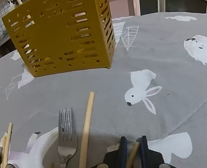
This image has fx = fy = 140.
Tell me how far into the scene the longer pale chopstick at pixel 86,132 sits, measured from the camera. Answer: approx. 13.7 cm
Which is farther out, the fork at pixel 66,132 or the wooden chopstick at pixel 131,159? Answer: the fork
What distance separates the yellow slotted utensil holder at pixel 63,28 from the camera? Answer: approx. 17.2 cm
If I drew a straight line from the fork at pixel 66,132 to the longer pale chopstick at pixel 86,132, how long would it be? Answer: approx. 2.3 cm
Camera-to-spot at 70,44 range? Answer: approx. 18.8 cm
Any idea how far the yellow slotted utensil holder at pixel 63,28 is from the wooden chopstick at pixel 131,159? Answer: approx. 17.0 cm
